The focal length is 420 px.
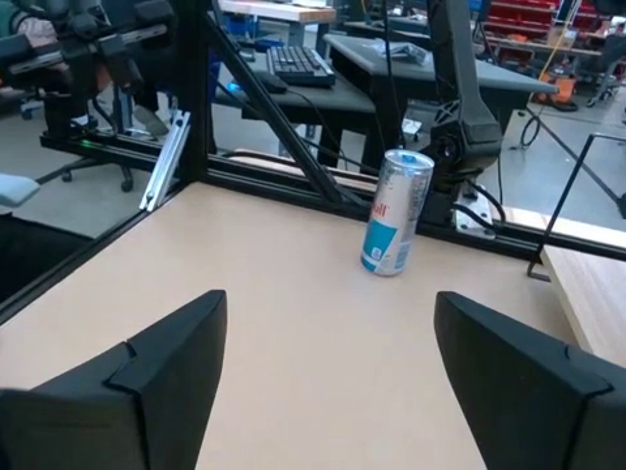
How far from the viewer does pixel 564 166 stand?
382.1cm

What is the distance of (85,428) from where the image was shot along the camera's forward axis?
4.6 cm

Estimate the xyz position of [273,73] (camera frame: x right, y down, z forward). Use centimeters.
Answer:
(-10.2, -40.9, 107.2)

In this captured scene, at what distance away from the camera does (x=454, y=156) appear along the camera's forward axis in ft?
1.763

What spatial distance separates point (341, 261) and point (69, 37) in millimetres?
394

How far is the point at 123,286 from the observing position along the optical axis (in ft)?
1.429

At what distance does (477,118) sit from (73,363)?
514 mm

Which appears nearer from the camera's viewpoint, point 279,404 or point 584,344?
point 279,404

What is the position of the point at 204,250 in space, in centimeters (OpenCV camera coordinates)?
(-13.4, 1.9, 51.5)

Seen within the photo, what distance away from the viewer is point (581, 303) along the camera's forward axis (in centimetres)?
43.5

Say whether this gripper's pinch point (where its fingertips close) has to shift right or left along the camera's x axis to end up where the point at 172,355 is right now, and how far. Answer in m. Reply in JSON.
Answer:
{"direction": "left", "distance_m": 0.029}

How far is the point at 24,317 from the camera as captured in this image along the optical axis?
37.5 cm

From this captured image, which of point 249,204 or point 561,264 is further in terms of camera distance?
point 249,204

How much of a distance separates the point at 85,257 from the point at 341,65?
1020 mm

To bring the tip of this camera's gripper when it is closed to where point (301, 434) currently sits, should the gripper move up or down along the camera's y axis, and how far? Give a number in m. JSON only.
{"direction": "down", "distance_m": 0.131}

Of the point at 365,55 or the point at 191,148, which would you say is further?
the point at 365,55

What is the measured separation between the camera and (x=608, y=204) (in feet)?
10.794

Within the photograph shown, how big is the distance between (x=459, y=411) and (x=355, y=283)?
18.2cm

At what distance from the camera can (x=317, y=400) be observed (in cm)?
34.7

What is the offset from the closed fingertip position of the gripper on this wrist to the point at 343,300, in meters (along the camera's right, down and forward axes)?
(0.028, 0.053, 0.356)

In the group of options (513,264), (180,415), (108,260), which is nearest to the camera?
(180,415)

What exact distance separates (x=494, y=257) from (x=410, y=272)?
0.142 meters

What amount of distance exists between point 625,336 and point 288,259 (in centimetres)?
34.7

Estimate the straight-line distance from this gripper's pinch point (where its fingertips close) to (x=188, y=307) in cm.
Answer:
3.8

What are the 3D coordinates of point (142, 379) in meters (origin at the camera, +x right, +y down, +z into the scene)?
(-0.025, 0.021, 0.061)

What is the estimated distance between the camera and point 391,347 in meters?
0.414

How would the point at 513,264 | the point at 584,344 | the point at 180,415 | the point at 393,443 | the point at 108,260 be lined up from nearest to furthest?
the point at 180,415
the point at 393,443
the point at 584,344
the point at 108,260
the point at 513,264
